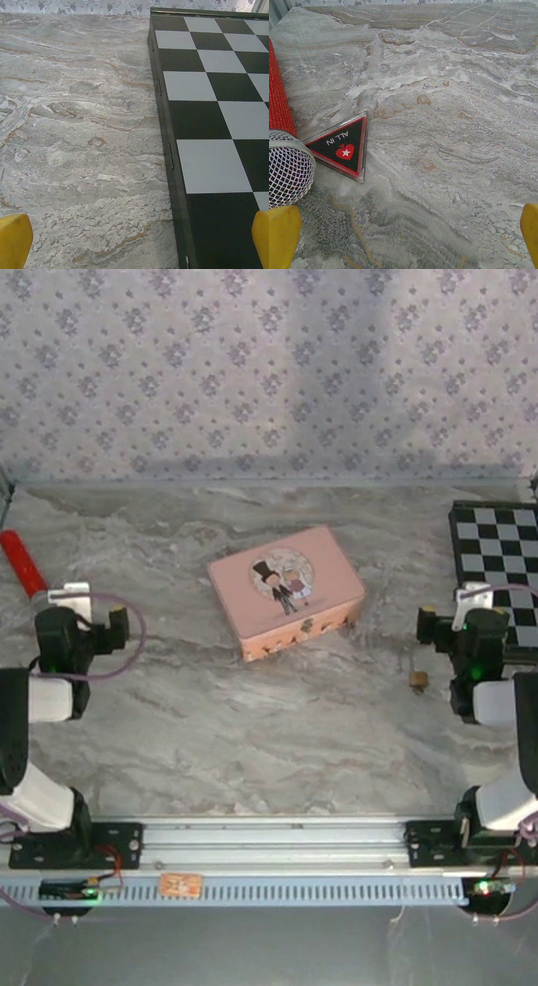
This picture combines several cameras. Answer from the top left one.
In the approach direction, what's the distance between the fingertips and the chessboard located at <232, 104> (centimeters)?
Estimated 11 centimeters.
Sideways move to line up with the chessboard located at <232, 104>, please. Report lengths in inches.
Looks like 3 inches right.
